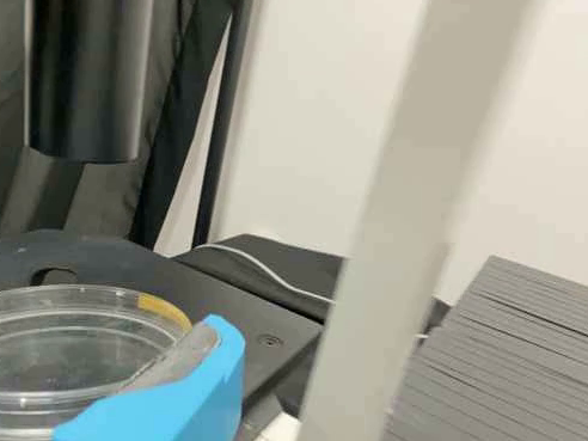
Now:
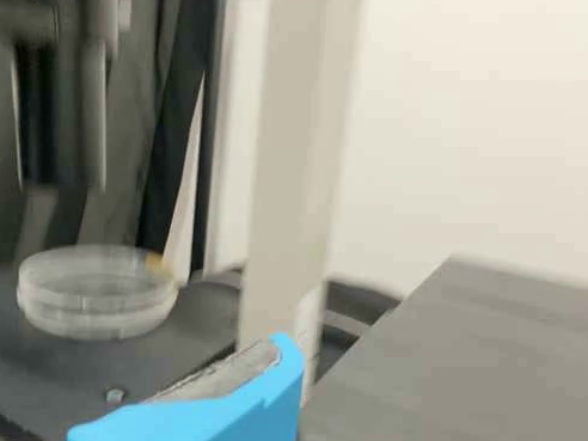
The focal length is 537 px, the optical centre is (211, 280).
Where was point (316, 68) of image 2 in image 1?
[504, 23]
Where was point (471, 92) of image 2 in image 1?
[531, 67]
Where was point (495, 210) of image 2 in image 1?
[536, 201]
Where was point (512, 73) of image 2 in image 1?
[579, 51]
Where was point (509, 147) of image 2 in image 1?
[564, 134]
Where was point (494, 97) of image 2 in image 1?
[555, 76]
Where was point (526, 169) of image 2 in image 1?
[578, 159]
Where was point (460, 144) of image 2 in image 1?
[510, 123]
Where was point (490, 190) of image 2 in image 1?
[535, 178]
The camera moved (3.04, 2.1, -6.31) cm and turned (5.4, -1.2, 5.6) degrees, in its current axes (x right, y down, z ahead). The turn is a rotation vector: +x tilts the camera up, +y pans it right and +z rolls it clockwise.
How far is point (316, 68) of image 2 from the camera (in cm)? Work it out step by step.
Match in image 1: (504, 23)
Lens distortion: small
Corrected for the turn = (504, 23) rotated by (-5.4, 1.2, -5.6) degrees = (483, 54)
Shift in x = 483 - 316 = 167 px
Pixels from centre = 483 - 211 = 272 px
Depth = (focal length × move right - pixels from centre × move ahead) / shift = (537 × 3.04 - 272 × (-6.31)) / 167 = (1632.48 - (-1716.32)) / 167 = 3348.8 / 167 = 20.1 cm
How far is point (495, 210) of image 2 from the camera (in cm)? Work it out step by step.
Match in image 1: (536, 201)
Lens distortion: small
Corrected for the turn = (536, 201) rotated by (-5.4, 1.2, -5.6) degrees = (541, 220)
Shift in x = 541 - 495 = 46 px
Pixels from centre = 541 - 211 = 330 px
Depth = (focal length × move right - pixels from centre × move ahead) / shift = (537 × 3.04 - 330 × (-6.31)) / 46 = (1632.48 - (-2082.3)) / 46 = 3714.78 / 46 = 80.8 cm
